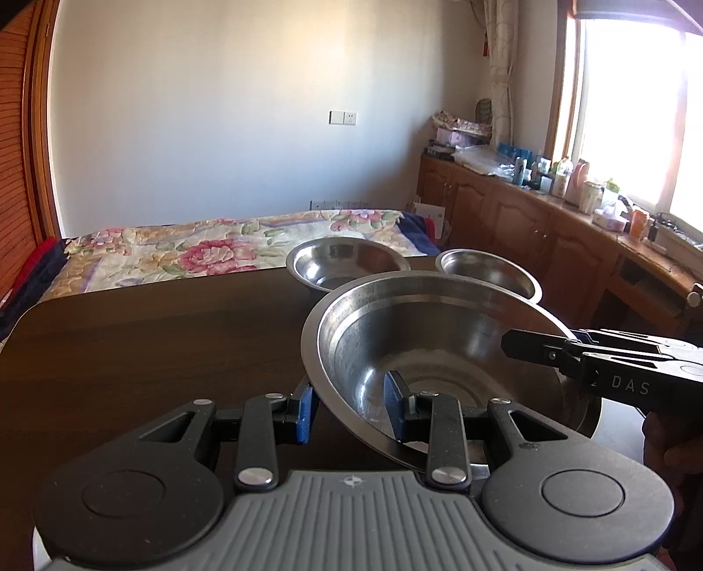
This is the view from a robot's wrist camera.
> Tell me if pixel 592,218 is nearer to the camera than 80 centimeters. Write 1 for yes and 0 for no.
0
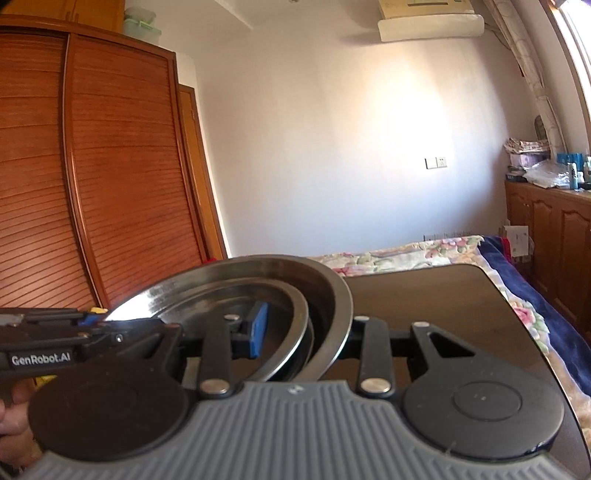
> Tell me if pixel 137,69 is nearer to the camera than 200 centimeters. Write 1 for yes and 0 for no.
1
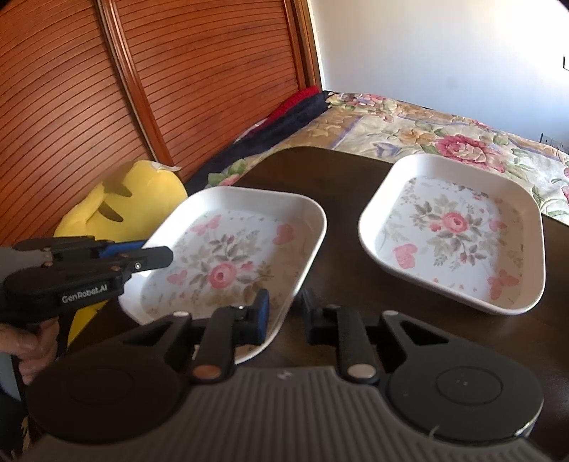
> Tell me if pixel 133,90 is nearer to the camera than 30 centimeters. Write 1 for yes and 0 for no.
0
